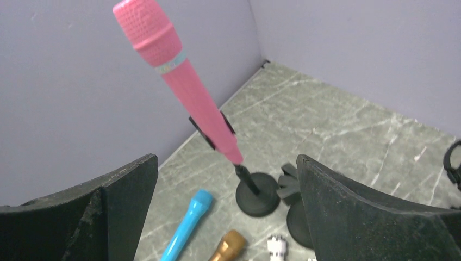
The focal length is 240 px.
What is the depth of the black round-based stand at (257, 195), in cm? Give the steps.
Actual size: about 10.7 cm
Edges: (254, 172), (260, 217)
Apparent size = sqrt((260 - 254)^2 + (217 - 172)^2) = 45 px
Depth = focal length * actual size / apparent size = 240 * 10.7 / 45 = 57.1 cm
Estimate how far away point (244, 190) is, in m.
0.574
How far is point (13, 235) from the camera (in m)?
0.056
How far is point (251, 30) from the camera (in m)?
0.764
